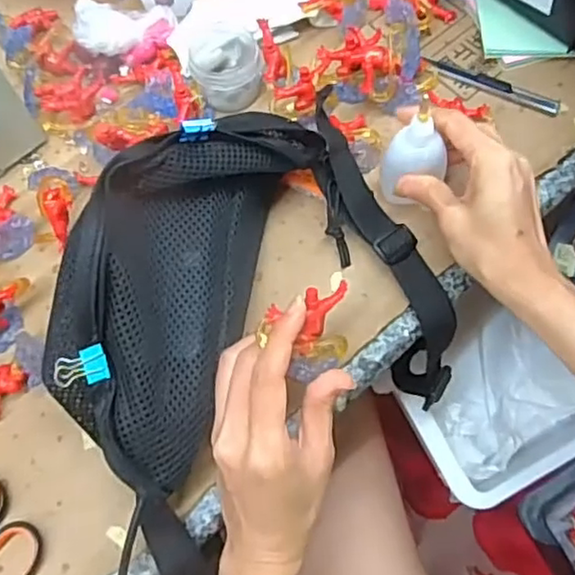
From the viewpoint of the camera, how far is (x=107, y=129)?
0.448m

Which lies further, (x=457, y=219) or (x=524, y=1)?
(x=524, y=1)

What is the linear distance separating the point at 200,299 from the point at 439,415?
319 millimetres

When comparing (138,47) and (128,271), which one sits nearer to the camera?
(128,271)

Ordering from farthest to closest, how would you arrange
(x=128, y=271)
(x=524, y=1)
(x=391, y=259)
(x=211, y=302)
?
(x=524, y=1) → (x=391, y=259) → (x=211, y=302) → (x=128, y=271)

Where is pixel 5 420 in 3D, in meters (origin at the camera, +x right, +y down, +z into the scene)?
(-0.178, 0.082, 0.421)

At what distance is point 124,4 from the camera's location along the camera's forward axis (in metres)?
0.549

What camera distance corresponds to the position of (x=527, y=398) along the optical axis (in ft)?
2.149

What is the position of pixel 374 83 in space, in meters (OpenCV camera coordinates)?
(0.066, -0.154, 0.470)

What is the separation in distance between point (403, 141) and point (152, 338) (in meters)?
0.200

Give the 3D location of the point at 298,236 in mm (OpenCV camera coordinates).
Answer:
(8, -38, 454)

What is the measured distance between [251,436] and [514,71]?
1.177 ft

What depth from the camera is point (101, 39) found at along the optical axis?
48.2 cm

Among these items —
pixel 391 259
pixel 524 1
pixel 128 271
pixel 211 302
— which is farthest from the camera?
pixel 524 1

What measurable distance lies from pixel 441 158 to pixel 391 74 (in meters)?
0.089

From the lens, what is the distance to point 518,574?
1047 mm

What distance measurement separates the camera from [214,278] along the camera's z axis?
38.9cm

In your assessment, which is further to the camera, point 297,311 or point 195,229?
point 195,229

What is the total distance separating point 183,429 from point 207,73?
0.271m

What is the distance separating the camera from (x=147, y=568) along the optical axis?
0.401m

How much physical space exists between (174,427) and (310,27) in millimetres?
347

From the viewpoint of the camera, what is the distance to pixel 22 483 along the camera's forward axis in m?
0.409

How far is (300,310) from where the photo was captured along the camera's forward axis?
1.156 feet
